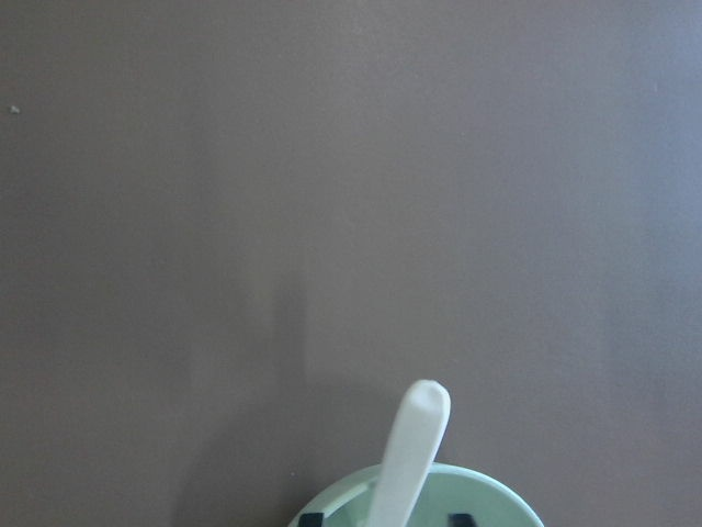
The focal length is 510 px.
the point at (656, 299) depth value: 30.6 cm.
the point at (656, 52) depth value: 31.6 cm.
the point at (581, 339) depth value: 28.9 cm.
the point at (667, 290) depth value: 30.9 cm.
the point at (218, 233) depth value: 23.5 cm.
